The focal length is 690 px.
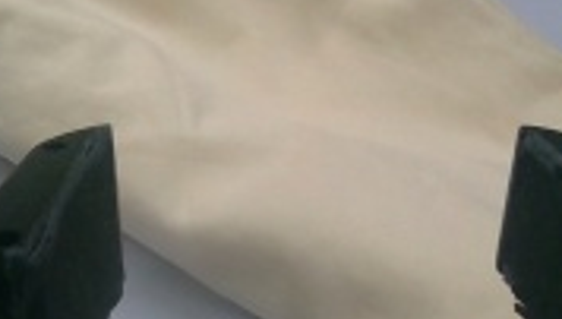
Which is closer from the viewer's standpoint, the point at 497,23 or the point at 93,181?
the point at 93,181

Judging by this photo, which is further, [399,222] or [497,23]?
[497,23]

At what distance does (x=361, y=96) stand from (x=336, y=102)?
0.01 meters

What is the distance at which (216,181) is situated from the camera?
0.627 ft

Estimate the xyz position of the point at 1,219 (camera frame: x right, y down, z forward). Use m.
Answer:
(-0.034, 0.007, 0.081)

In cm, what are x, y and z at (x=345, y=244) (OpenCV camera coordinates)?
(1.7, 2.3, 18.3)

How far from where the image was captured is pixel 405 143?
229 mm

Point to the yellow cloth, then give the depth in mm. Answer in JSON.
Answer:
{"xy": [342, 134], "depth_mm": 222}

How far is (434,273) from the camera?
18.4cm

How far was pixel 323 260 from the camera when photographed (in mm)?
182

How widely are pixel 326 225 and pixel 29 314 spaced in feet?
0.39

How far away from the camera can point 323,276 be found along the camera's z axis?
0.598 feet

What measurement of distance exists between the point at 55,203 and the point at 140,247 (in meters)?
0.13

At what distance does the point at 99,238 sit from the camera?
99 mm

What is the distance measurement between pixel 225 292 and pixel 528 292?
0.10 meters

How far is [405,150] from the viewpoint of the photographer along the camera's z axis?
0.743ft

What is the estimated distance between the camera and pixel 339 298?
7.19 inches

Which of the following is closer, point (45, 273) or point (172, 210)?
point (45, 273)
